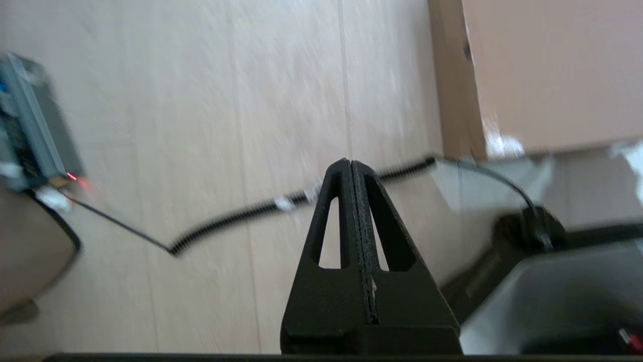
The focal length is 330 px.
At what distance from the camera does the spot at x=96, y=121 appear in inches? approx. 24.6 inches
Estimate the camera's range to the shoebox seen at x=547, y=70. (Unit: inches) approx. 18.5 inches
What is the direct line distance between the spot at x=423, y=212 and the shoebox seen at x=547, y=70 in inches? approx. 12.0 inches
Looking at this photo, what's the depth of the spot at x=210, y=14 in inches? approx. 23.9 inches
